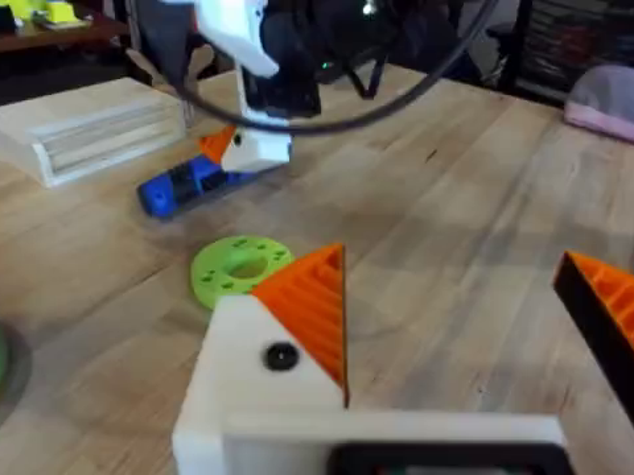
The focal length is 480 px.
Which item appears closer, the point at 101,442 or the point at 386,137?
the point at 101,442

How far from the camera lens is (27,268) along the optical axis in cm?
42.2

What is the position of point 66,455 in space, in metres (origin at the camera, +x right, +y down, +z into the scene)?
(-0.148, 0.130, 0.291)

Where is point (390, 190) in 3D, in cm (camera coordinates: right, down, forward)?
(8.8, -5.6, 57.2)

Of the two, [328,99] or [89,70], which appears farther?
[89,70]

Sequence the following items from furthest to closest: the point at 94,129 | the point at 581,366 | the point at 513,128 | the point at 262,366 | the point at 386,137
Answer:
the point at 513,128 → the point at 386,137 → the point at 94,129 → the point at 581,366 → the point at 262,366

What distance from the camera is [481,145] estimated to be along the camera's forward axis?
69.4 centimetres

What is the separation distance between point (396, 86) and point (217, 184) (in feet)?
1.626

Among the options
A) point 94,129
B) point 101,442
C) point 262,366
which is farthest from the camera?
point 94,129

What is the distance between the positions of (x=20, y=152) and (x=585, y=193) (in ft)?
2.167

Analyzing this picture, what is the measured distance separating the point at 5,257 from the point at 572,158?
27.38 inches

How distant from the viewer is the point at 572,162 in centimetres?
66.8

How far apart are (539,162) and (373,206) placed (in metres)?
0.286

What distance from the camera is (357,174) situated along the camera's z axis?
59.7 cm

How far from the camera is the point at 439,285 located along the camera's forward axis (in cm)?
43.5

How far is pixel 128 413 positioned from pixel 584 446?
0.984 ft

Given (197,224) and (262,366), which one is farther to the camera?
(197,224)

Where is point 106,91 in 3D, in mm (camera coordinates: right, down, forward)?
(-265, -184, 622)

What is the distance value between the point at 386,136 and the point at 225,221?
1.008 feet

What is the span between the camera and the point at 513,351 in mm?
375

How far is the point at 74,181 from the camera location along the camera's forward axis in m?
0.541

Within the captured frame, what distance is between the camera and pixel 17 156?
53.7 centimetres

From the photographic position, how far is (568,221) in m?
0.541
